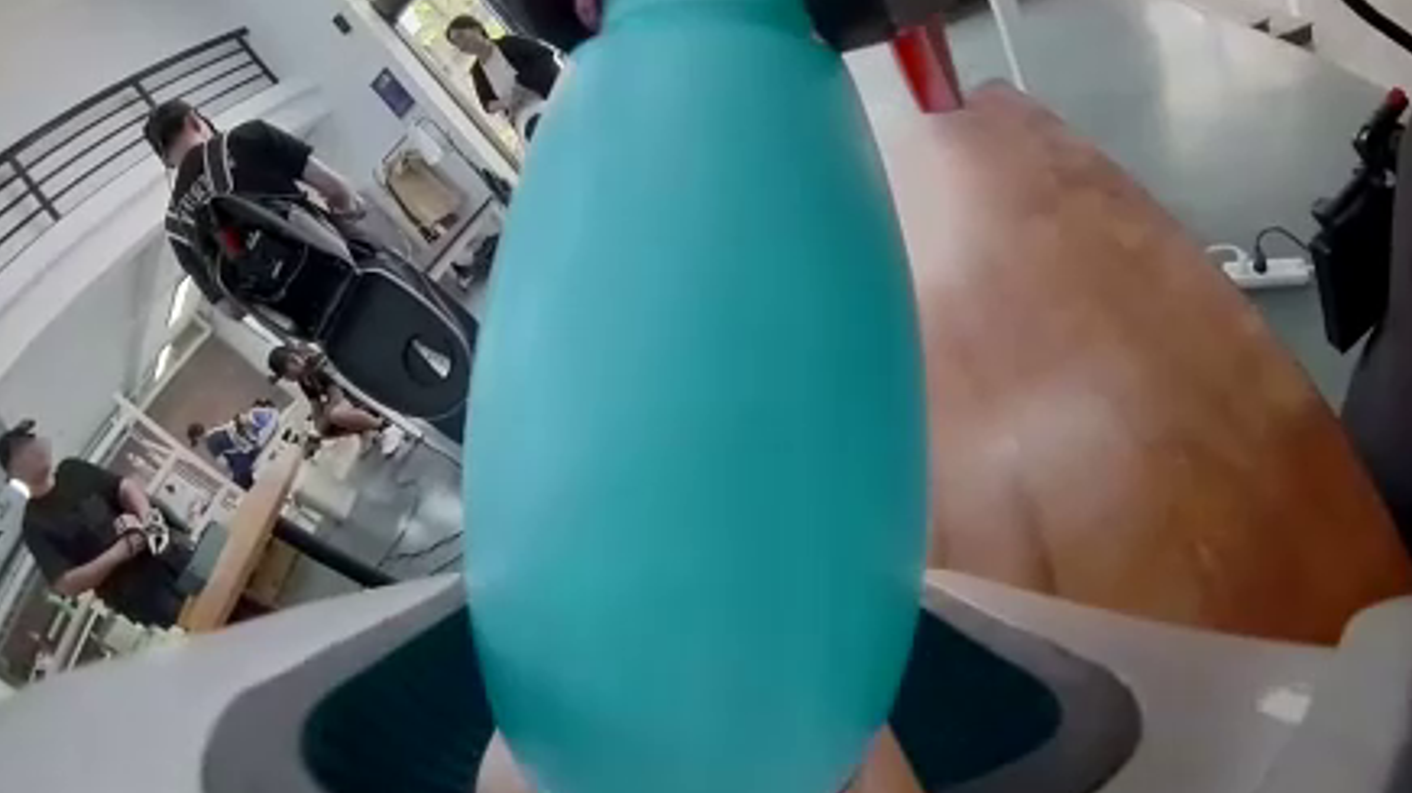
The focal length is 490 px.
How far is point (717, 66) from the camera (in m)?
0.070
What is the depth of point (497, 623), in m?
0.078
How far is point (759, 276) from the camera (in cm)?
6.8
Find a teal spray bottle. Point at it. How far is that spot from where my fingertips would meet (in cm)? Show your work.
Where the fingertips would meet: pixel (725, 559), depth ≈ 11.0 cm
Teal spray bottle: pixel (697, 386), depth ≈ 6.8 cm
Ahead = object depth - fingertip depth = 6.8 - 11.0 = -4.2 cm
Right of the fingertips ≈ -0.7 cm
Down from the fingertips ≈ -4.6 cm
Distance = √(ahead² + right² + down²) = √((-4.2)² + (-0.7)² + (-4.6)²) = 6.3 cm
